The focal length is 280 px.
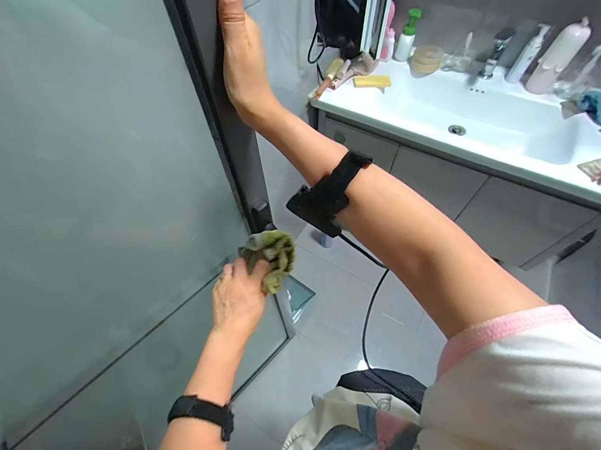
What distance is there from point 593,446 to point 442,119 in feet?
4.50

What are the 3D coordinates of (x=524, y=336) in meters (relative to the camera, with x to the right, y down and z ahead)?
(0.145, 0.072, 0.179)

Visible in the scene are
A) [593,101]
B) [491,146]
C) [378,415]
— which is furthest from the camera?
[491,146]

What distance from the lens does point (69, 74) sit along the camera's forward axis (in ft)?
1.53

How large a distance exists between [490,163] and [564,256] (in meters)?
0.96

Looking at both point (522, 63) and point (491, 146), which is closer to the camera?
point (522, 63)

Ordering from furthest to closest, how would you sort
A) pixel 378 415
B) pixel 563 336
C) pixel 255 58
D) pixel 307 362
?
pixel 307 362 → pixel 378 415 → pixel 255 58 → pixel 563 336

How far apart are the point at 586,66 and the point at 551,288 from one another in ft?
4.26

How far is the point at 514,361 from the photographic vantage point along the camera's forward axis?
178 millimetres

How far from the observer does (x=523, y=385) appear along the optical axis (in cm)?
17.2

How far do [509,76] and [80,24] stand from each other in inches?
49.34

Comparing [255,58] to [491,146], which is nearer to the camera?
[255,58]

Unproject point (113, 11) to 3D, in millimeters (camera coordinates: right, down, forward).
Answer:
(-317, -361, 468)

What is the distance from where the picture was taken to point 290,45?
79.9 cm

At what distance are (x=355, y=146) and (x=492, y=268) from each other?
3.279ft

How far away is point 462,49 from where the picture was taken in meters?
1.02

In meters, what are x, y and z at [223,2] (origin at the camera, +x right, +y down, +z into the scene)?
(-0.063, -0.183, 0.228)

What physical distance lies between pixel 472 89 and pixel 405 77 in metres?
0.34

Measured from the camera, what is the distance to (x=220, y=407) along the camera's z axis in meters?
0.32

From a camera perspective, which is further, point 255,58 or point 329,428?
point 329,428

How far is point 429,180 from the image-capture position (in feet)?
3.67

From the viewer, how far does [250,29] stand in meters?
0.25

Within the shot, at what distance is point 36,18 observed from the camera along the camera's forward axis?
428 mm
